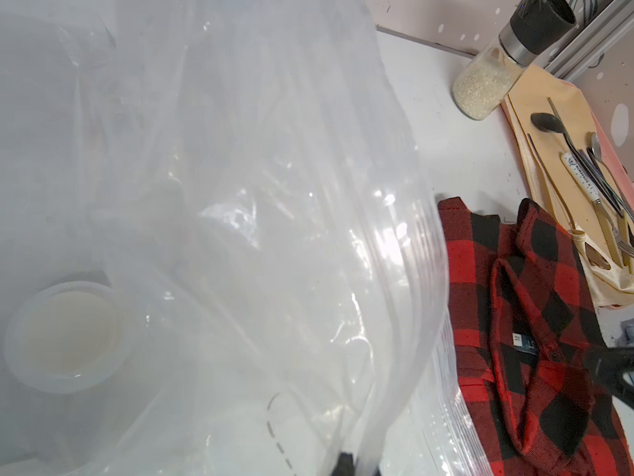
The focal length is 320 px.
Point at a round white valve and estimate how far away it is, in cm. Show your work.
Position in the image: (65, 335)
Opposite edges: (42, 290), (92, 387)
Size in the image = sqrt((92 - 42)^2 + (387 - 290)^2) = 109 px
Physical size: about 5.7 cm
Depth = focal length * physical size / size in the image = 320 * 5.7 / 109 = 16.7 cm
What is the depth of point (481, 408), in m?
0.263
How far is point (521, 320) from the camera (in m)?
0.304
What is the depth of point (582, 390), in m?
0.290
